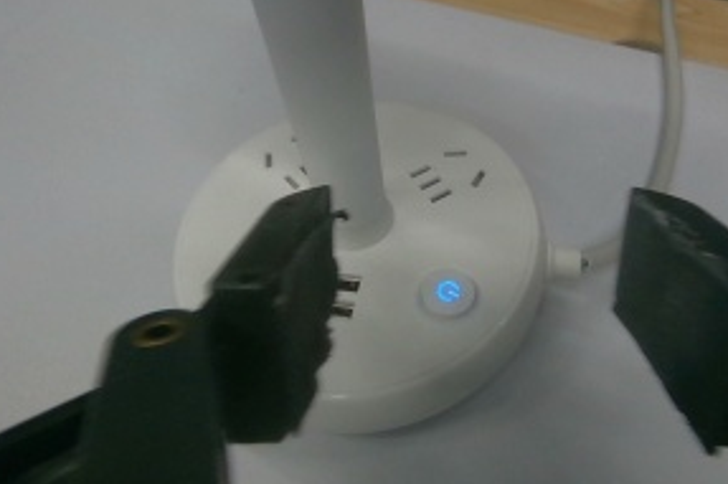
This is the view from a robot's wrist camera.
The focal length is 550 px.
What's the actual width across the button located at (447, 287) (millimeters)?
Best guess: 16 millimeters.
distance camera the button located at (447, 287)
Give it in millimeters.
Roughly 157 millimeters.
